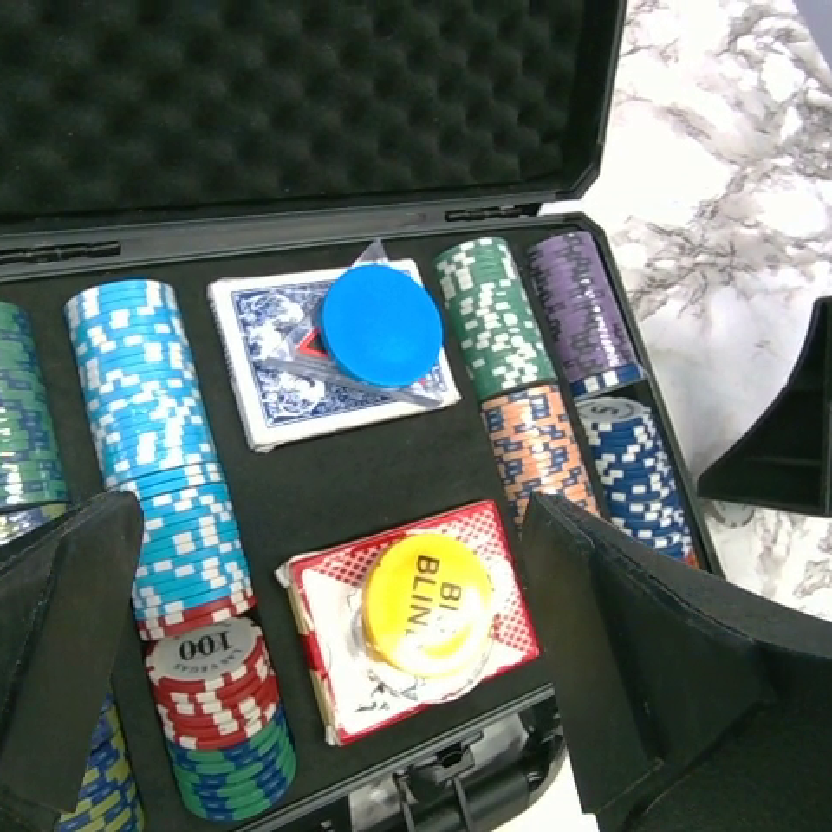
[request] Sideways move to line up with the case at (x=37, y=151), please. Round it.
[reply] Left: 0.11 m.
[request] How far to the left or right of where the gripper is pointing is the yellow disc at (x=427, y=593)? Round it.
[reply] Right: 0.03 m.
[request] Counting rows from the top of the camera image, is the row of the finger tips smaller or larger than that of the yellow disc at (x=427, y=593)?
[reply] Smaller.
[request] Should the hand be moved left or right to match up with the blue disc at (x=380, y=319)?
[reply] Right.
